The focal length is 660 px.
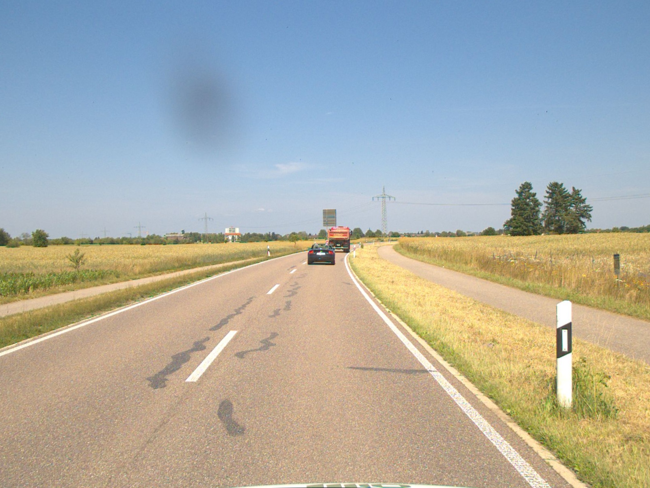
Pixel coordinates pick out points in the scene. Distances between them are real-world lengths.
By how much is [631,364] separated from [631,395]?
2.82 meters

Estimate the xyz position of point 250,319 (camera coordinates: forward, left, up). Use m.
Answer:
(12.79, 1.45, -1.40)

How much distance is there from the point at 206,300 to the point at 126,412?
1075 cm

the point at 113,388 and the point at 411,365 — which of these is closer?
the point at 113,388

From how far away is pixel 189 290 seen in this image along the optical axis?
2015cm

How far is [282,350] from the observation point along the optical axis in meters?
9.35

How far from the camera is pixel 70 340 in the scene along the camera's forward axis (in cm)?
1011

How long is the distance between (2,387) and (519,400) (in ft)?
17.2

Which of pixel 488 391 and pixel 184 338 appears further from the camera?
pixel 184 338

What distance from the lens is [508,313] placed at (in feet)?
52.4

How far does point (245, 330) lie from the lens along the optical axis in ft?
37.1

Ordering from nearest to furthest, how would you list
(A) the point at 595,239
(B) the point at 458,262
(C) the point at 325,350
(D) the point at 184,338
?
1. (C) the point at 325,350
2. (D) the point at 184,338
3. (B) the point at 458,262
4. (A) the point at 595,239

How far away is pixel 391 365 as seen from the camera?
8242 millimetres

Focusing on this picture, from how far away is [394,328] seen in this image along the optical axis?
11.8 metres

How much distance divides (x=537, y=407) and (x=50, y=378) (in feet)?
17.1

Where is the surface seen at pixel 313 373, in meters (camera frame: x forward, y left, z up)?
(7.77, 0.14, -1.45)

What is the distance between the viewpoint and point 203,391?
21.9 ft

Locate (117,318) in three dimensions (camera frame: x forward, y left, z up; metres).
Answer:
(12.91, 4.08, -1.39)

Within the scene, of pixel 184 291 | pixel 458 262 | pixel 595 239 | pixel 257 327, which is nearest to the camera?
pixel 257 327

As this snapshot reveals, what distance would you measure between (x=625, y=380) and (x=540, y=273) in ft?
67.2

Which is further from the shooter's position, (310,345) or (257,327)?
(257,327)

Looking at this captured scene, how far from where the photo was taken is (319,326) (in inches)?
471

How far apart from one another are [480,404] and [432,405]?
0.47 m
